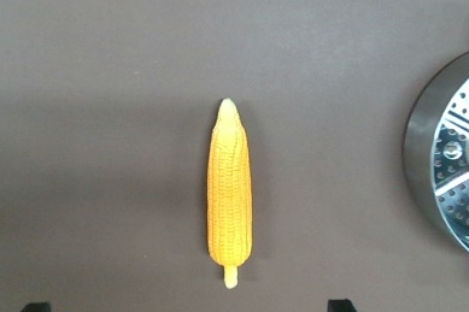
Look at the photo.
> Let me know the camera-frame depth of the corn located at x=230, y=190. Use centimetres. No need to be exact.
The range from the camera to the corn located at x=230, y=190 is 48 centimetres.
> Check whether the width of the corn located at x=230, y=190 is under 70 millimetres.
Yes.
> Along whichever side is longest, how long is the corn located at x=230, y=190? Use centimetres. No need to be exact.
Measured along its longest side, the corn located at x=230, y=190 is about 21 centimetres.
